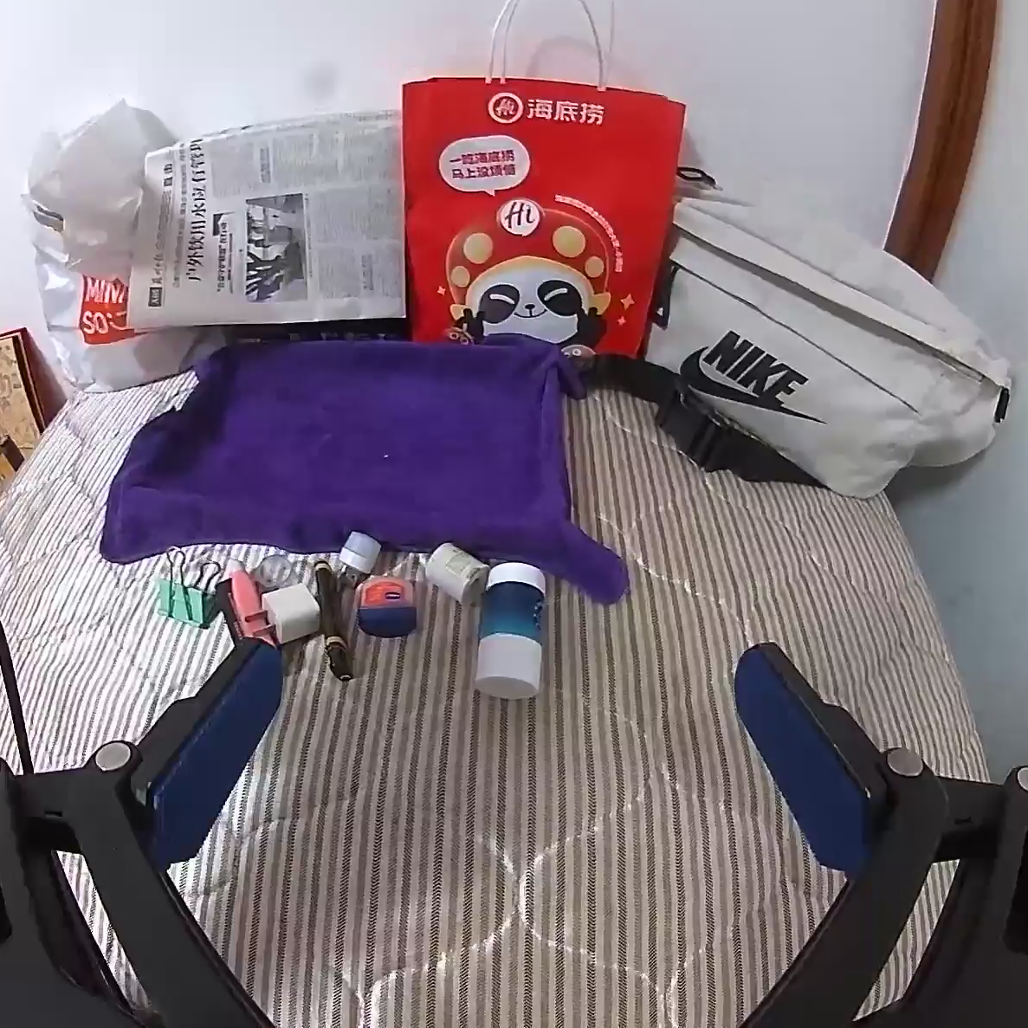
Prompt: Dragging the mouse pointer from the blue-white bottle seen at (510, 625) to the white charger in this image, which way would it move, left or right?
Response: Left.

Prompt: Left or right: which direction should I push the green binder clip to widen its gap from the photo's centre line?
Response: Left.

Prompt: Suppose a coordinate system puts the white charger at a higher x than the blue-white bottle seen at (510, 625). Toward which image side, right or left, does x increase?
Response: Left.

